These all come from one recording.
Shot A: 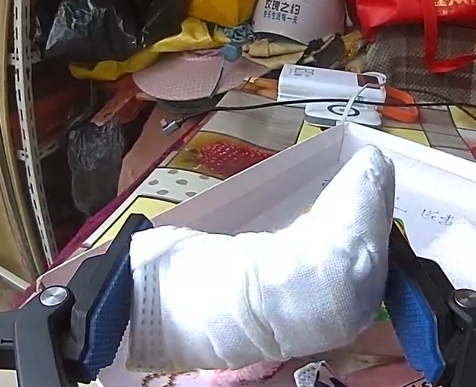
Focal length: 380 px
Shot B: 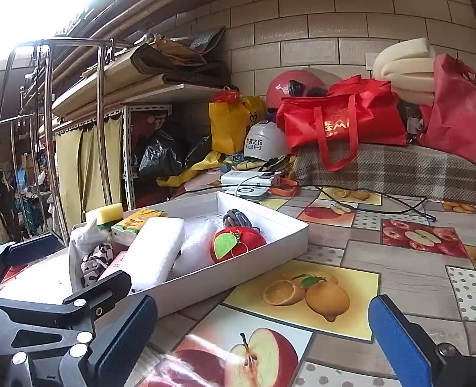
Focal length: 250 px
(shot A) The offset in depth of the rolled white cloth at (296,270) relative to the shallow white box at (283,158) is -8.2 inches.
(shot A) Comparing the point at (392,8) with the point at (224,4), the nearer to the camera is the point at (392,8).
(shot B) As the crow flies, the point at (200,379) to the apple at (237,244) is 6.0 inches.
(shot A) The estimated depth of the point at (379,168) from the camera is 3.4 inches.
